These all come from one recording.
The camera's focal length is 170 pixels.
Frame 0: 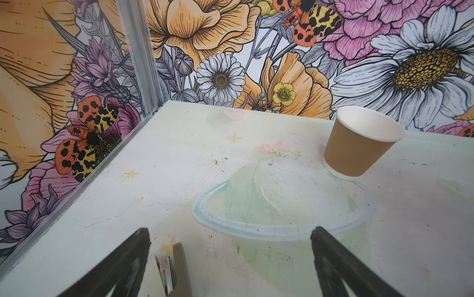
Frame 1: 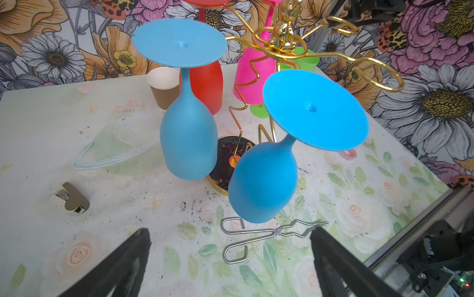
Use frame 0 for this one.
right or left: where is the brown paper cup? right
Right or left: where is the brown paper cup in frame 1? left
